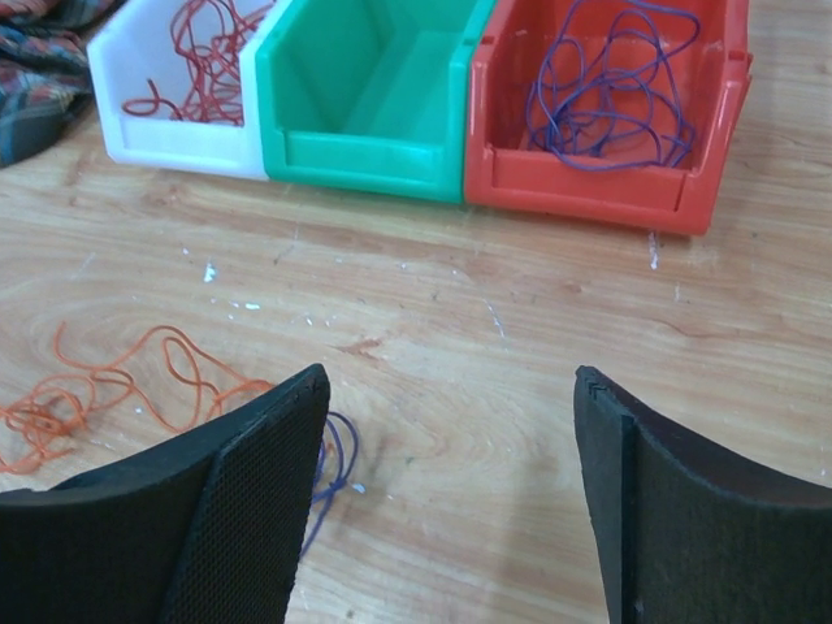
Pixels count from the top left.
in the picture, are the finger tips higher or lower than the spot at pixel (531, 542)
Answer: Higher.
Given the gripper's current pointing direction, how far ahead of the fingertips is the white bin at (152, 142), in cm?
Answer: About 21.7 cm.
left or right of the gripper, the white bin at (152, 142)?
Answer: Left.
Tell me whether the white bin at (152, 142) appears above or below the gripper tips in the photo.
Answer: Above.
